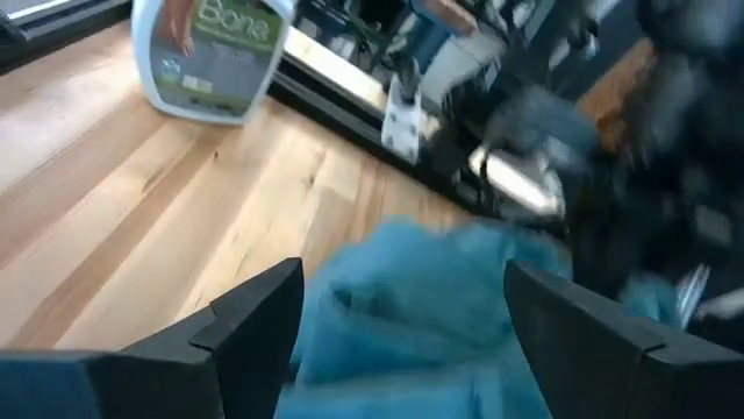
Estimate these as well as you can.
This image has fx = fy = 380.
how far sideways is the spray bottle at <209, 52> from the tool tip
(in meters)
Probably 0.140 meters left.
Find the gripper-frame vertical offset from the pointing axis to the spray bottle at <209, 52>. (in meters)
Move the gripper 0.073 meters up.
